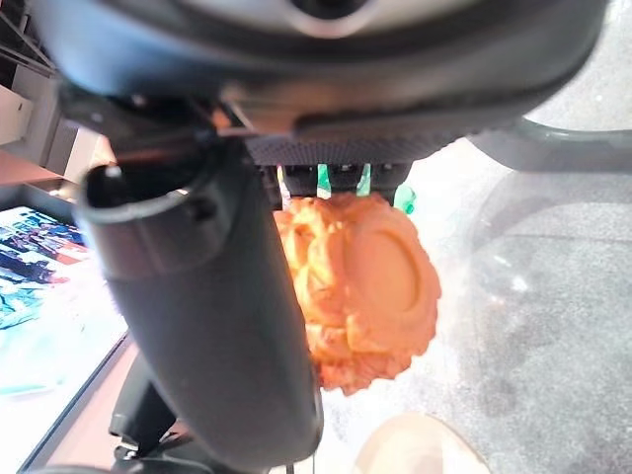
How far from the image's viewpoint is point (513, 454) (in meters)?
0.45

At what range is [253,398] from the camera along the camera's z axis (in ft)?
0.21

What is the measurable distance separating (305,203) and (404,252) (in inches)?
1.72

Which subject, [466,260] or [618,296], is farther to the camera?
[466,260]

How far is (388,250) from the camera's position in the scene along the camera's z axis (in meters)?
0.11

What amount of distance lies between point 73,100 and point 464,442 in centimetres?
25.8

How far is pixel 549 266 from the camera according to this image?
0.52m

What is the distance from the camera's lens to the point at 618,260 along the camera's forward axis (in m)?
0.43

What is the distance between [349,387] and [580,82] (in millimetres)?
813

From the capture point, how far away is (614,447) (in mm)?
352

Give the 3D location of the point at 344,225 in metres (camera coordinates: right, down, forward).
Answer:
(0.010, -0.008, 0.104)

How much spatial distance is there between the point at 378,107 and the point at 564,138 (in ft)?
2.13

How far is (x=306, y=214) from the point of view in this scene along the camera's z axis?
0.11 m

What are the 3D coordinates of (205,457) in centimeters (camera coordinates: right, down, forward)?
(-6.6, 12.7, 17.8)

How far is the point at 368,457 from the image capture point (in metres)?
0.27

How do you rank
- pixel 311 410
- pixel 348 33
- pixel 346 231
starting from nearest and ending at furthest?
pixel 348 33
pixel 311 410
pixel 346 231

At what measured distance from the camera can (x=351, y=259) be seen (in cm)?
10.4

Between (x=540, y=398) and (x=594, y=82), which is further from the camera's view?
(x=594, y=82)

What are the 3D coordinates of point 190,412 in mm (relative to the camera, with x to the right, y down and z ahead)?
(-26, 34, 62)

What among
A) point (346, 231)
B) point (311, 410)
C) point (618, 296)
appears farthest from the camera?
point (618, 296)

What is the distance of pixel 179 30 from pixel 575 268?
2.067 ft
